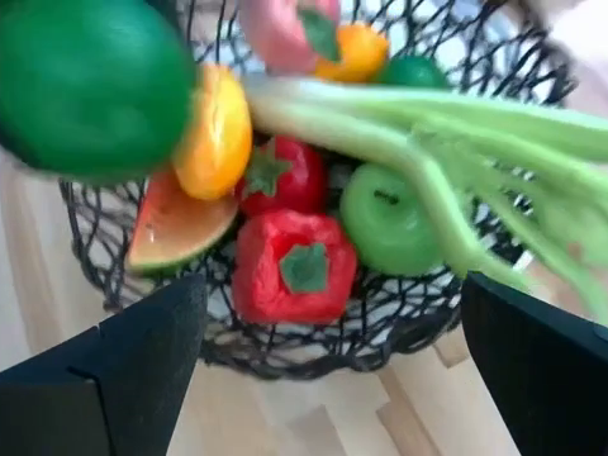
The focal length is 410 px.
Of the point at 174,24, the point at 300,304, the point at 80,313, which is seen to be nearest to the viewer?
the point at 174,24

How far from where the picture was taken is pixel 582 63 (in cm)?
35.0

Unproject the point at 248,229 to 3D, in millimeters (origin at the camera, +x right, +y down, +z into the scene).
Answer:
(-35, 1, 262)

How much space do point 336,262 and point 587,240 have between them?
0.413 feet

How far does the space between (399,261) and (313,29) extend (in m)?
0.173

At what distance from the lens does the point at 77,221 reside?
386mm

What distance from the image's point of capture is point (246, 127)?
0.903 feet

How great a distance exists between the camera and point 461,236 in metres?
0.188

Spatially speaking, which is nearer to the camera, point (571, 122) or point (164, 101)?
point (164, 101)

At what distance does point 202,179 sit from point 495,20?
1.034ft

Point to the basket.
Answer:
[281,342]

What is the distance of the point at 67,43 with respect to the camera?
142mm

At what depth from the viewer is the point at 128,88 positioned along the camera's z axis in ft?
0.497

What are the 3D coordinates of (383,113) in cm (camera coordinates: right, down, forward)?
(4.7, -6.8, 24.6)

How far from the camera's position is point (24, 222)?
40.1 centimetres

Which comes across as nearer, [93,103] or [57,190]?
[93,103]

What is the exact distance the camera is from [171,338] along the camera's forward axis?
83 millimetres

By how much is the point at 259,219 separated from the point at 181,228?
65mm
